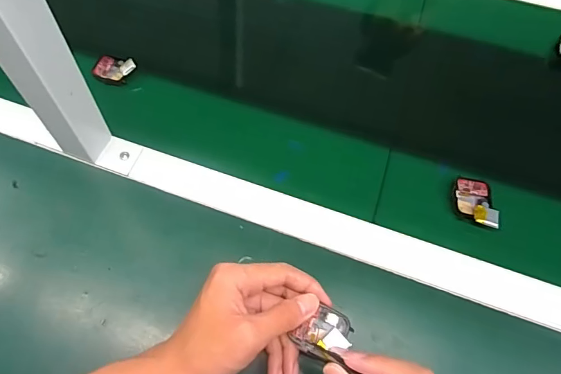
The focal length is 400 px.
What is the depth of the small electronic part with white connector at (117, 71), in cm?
49.9
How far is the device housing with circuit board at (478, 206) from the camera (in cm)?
41.3
